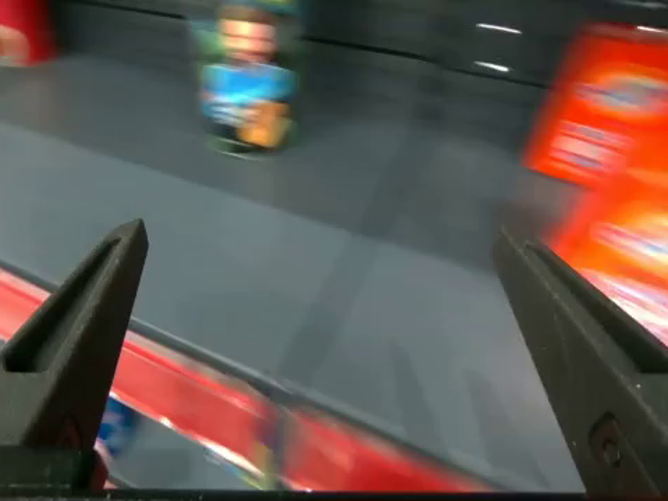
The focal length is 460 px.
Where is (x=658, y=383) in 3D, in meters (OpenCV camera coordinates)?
(0.053, 0.022, 0.079)

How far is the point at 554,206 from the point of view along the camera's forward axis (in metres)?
0.359

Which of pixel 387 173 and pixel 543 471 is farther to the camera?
pixel 387 173

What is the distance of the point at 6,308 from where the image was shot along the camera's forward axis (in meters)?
0.272

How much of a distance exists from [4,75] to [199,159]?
28.5 cm

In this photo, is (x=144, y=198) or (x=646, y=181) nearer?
(x=646, y=181)

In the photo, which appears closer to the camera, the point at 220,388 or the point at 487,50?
the point at 220,388

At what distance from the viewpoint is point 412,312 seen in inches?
10.64

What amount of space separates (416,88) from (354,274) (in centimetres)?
23.8

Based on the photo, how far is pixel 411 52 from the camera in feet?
1.380

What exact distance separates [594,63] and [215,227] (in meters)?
0.304

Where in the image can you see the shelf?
[263,279]

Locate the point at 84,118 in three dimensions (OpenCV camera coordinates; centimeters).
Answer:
(-23.3, -12.3, 39.9)

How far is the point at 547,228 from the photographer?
1.113 feet

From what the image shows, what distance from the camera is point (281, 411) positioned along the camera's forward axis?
9.56 inches

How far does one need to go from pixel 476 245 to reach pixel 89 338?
277 mm

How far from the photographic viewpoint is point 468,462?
0.215m

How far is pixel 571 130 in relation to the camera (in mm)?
381
